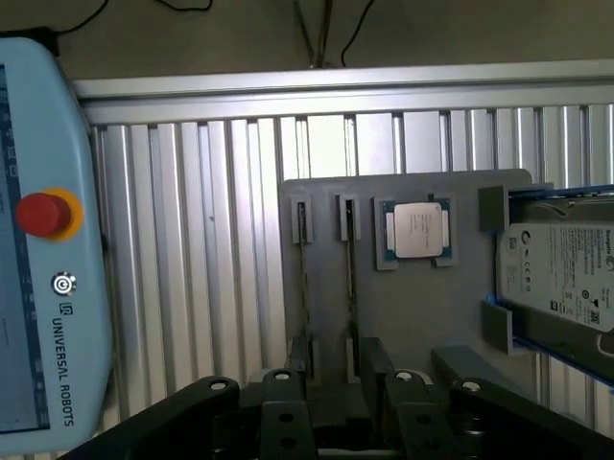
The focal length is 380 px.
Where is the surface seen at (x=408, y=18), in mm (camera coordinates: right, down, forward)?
(301, -639, 1106)

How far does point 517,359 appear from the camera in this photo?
1.033 feet

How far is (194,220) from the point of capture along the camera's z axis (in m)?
0.310

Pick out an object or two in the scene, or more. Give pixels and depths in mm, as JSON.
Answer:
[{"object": "processor", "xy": [417, 231], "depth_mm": 294}, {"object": "hard drive", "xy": [562, 277], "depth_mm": 231}, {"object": "pendant", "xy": [82, 143], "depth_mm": 265}, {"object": "tray", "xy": [421, 316], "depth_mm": 310}, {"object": "ram", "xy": [351, 277], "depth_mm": 298}]

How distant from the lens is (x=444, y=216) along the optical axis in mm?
295

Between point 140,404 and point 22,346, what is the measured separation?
0.100m

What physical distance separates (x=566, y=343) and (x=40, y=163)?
1.205 ft

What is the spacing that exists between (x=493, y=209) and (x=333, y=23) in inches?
40.16

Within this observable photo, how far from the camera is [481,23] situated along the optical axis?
3.659 ft

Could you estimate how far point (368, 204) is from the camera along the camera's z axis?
11.98 inches

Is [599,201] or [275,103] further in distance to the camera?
[275,103]

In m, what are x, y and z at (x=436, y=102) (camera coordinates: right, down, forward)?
(0.108, -0.110, 0.312)

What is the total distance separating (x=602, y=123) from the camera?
319 mm

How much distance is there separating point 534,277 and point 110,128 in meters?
0.339

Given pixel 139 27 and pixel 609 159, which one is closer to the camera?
pixel 609 159

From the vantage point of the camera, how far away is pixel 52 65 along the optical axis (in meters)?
0.259

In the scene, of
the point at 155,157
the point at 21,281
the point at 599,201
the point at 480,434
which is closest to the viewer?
the point at 480,434

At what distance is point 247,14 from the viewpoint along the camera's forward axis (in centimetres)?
114.0
